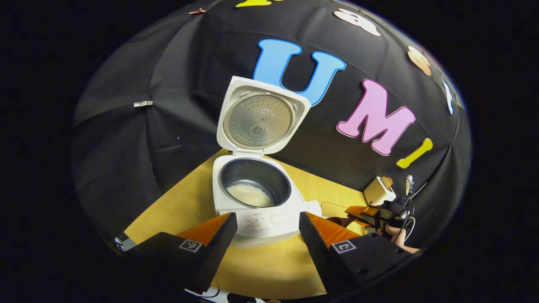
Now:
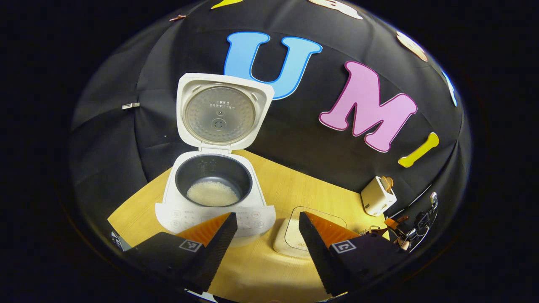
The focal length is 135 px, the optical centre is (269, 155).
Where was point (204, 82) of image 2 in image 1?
[254, 89]
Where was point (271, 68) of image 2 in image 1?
[300, 79]
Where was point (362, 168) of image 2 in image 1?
[366, 169]
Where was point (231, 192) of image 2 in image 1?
[263, 194]
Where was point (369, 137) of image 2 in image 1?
[375, 143]
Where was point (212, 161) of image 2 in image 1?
[246, 165]
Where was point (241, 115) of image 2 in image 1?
[279, 123]
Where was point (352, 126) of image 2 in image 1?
[362, 134]
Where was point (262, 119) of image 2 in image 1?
[296, 127]
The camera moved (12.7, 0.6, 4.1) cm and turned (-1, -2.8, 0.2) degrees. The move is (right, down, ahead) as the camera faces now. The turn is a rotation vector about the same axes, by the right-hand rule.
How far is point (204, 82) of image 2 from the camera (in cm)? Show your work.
In image 1: (254, 89)
Lens distortion: too large to triangulate
Estimated depth ≈ 24.3 cm
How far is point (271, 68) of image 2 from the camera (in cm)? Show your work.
In image 1: (300, 79)
Lens distortion: too large to triangulate
Estimated depth ≈ 36.8 cm
